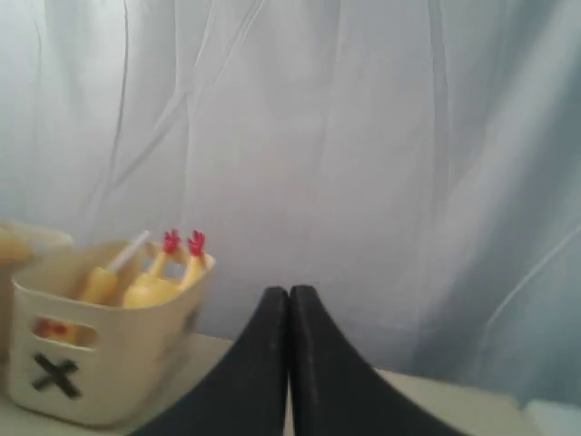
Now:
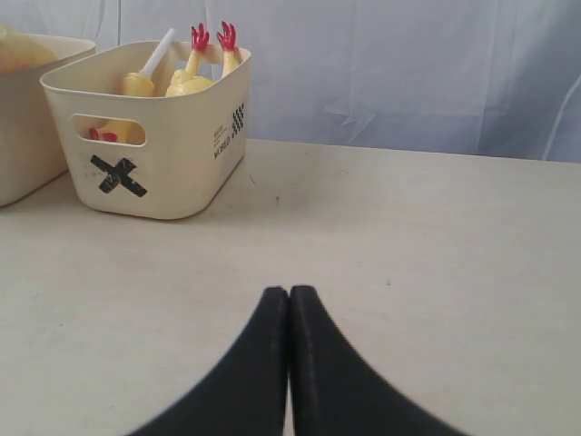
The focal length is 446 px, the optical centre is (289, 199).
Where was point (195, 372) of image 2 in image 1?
out of view
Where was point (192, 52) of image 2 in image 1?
[162, 253]
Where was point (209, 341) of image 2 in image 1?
out of view
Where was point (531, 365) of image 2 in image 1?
out of view
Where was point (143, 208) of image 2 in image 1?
[72, 411]
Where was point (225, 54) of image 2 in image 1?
[191, 258]
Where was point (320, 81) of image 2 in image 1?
[272, 283]
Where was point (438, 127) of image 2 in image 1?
[376, 338]
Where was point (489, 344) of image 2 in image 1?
out of view
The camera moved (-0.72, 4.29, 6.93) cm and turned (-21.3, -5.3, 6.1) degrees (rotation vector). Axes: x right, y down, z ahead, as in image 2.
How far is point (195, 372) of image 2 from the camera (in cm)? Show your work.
In image 1: out of view, so can't triangulate
Estimated depth ≈ 32.6 cm
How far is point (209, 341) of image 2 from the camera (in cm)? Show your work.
In image 1: out of view, so can't triangulate
Estimated depth ≈ 35.0 cm
